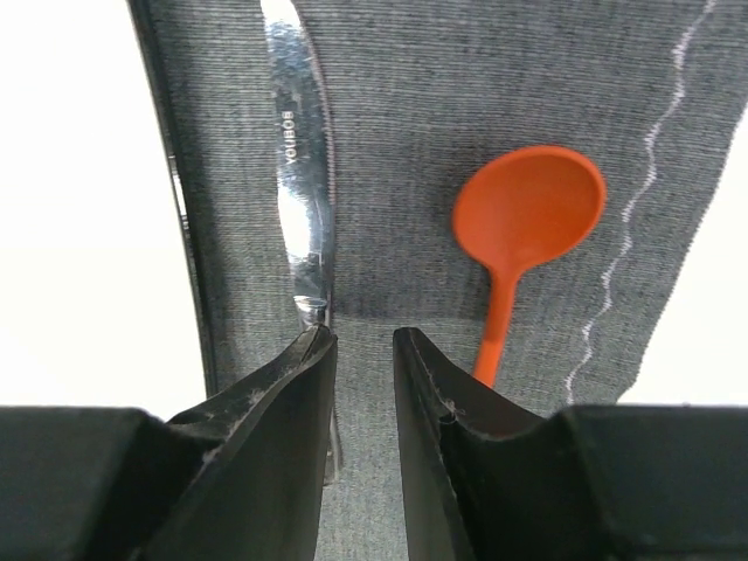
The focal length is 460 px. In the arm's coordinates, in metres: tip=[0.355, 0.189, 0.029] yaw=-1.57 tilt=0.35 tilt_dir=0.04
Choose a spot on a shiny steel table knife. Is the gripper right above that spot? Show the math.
Shiny steel table knife: pixel (305, 170)
Going straight down, the gripper lands at: (364, 316)
Gap right in the image ~ -0.016 m
Gap up in the image ~ 0.051 m
Image right, in the arm's axes = (cos(yaw), sin(yaw)) = (cos(-1.57), sin(-1.57)) = (0.001, -1.000)
Image up, in the arm's axes = (-sin(yaw), cos(yaw)) = (1.000, 0.001)
Move = gap right * image right + gap up * image up = -0.016 * (0.001, -1.000) + 0.051 * (1.000, 0.001) = (0.051, 0.016) m
New position = tip + move = (0.355, 0.189) + (0.051, 0.016) = (0.406, 0.205) m
Length of the move = sqrt(0.051**2 + 0.016**2) = 0.053 m
Lined up (within 0.02 m)? 0.053 >= 0.02, so no
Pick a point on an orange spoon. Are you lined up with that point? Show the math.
Orange spoon: pixel (533, 203)
Going straight down, the gripper lands at: (364, 316)
Gap right in the image ~ 0.048 m
Gap up in the image ~ 0.045 m
Image right, in the arm's axes = (cos(yaw), sin(yaw)) = (cos(-1.57), sin(-1.57)) = (0.001, -1.000)
Image up, in the arm's axes = (-sin(yaw), cos(yaw)) = (1.000, 0.001)
Move = gap right * image right + gap up * image up = 0.048 * (0.001, -1.000) + 0.045 * (1.000, 0.001) = (0.045, -0.048) m
New position = tip + move = (0.355, 0.189) + (0.045, -0.048) = (0.400, 0.141) m
Length of the move = sqrt(0.045**2 + (-0.048)**2) = 0.066 m
Lined up (within 0.02 m)? 0.066 >= 0.02, so no
